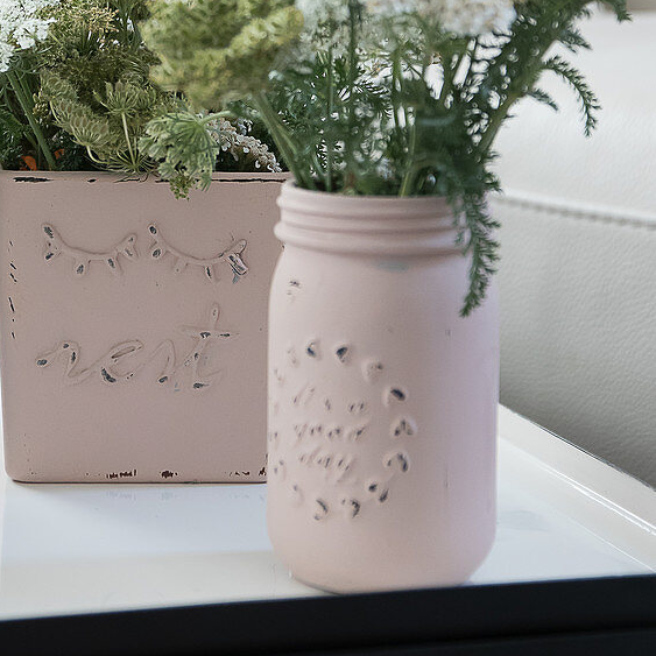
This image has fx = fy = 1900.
**Question:** Next, the distance between the point at 192,34 and the white flower bouquet at pixel 56,46. Answer in centimetres. Tell me briefly.
**Answer:** Straight line: 14.7 cm.

**Question:** Which is nearer to the camera, would you say: the pink painted mason jar at pixel 379,395 or the square pink ceramic planter at pixel 133,325? Tell me briefly.
**Answer:** The pink painted mason jar, I think.

**Question:** Could you check if the white flower bouquet at pixel 56,46 is closer to the camera than 50 cm? (yes/no)
**Answer:** no

**Question:** Which is further into the scene, the point at 621,289 or the point at 192,34? Tell me briefly.
**Answer:** Farther: the point at 621,289

**Question:** Depth reading at the point at 623,442, in centimetres? Tell me briefly.
**Answer:** Its depth is about 109.6 cm.

**Question:** How far does the camera sit from the point at 475,337, in centimetres? Tell me briefly.
**Answer:** Roughly 76.7 cm from the viewpoint.

**Question:** Measure the straight-line distance from the point at 623,442 to the pink painted mason jar at pixel 379,395. Answer in centimetres. Tell me briefly.
**Answer:** Just about 39.0 cm.

